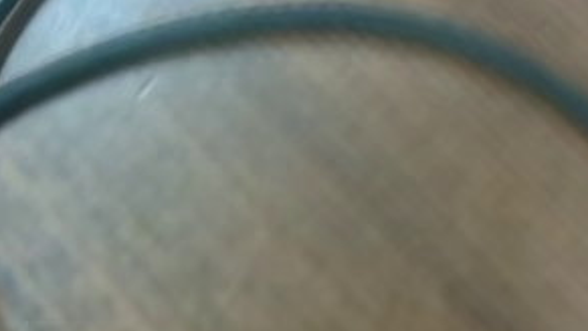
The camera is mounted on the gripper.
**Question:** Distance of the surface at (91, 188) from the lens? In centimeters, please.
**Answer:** 11.5 centimeters

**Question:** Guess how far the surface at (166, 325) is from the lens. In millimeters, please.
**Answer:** 111 millimeters

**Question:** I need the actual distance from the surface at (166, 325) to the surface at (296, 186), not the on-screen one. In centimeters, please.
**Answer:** 3.3 centimeters

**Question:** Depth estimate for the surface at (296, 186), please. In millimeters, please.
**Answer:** 112 millimeters

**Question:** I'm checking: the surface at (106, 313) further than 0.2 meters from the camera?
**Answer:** No

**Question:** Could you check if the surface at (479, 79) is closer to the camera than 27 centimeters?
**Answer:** Yes

